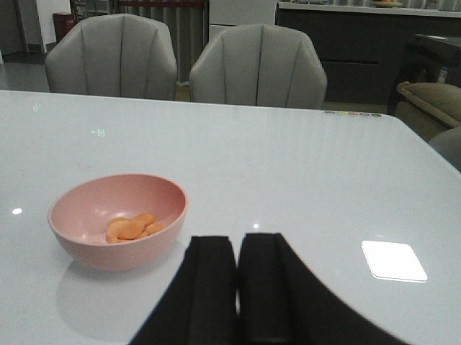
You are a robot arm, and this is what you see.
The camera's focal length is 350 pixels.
Q: Let me know whether the bowl at 81,215 exceeds 20 centimetres in width.
A: No.
